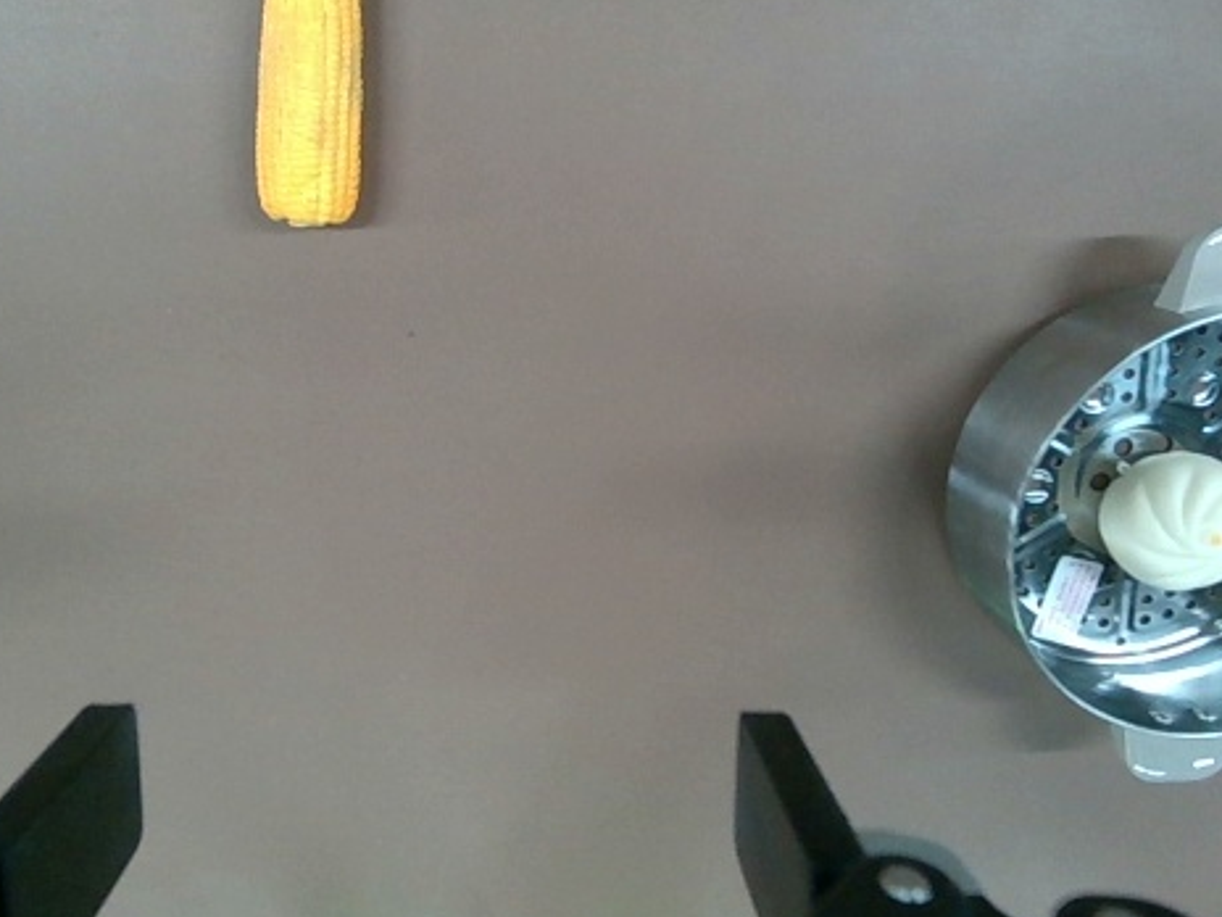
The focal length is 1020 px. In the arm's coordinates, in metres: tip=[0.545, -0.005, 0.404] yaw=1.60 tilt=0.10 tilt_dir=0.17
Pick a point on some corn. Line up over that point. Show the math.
Corn: at (312, 6)
Going straight down, the gripper lands at: (477, 314)
Gap right in the image ≈ -0.074 m
Gap up in the image ≈ 0.156 m
Image right, in the arm's axes = (cos(yaw), sin(yaw)) = (cos(1.60), sin(1.60)) = (-0.029, 1.000)
Image up, in the arm's axes = (-sin(yaw), cos(yaw)) = (-1.000, -0.029)
Move = gap right × image right + gap up × image up = -0.074 × (-0.029, 1.000) + 0.156 × (-1.000, -0.029) = (-0.154, -0.079) m
New position = tip + move = (0.545, -0.005) + (-0.154, -0.079) = (0.391, -0.084) m
Length of the move = √((-0.154)² + (-0.079)²) = 0.173 m
Lined up before the move (within 0.02 m)? 0.173 ≥ 0.02, so no
